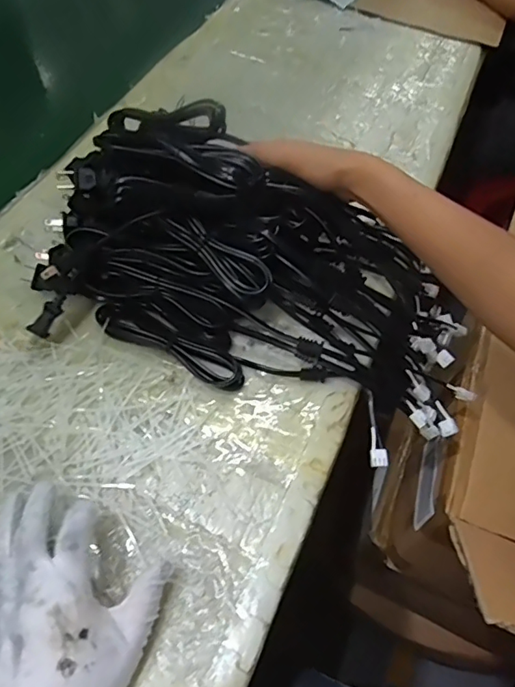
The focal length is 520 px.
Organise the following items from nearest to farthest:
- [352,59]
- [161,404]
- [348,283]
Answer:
[161,404] < [348,283] < [352,59]

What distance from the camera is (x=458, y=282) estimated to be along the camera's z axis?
423mm

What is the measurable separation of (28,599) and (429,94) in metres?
0.784

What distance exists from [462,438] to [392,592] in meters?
0.459

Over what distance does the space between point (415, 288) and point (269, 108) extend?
33.8 cm

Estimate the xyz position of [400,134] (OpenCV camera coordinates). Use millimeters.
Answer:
(192, -279, 697)

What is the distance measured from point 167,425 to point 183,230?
0.169 meters

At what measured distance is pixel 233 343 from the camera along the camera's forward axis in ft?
1.615

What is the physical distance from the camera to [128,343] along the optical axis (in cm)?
47.7

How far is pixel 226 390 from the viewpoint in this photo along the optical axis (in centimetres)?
46.3

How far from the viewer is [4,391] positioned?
1.445 feet

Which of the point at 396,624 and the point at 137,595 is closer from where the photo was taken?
the point at 137,595

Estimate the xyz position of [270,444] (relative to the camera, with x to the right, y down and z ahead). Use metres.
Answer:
(0.011, 0.085, 0.439)

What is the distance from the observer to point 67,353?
18.29 inches

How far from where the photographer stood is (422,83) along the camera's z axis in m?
0.775

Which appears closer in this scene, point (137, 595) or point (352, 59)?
point (137, 595)

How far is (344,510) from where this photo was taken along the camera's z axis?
0.914 meters

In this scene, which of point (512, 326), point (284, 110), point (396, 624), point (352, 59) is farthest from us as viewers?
point (396, 624)

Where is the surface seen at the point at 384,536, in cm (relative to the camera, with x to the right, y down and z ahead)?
(16.7, 25.3, 68.4)

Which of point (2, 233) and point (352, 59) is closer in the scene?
point (2, 233)

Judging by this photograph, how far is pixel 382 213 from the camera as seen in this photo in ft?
1.501

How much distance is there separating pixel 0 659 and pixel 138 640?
0.259 ft

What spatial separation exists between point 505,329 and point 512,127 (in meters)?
1.023
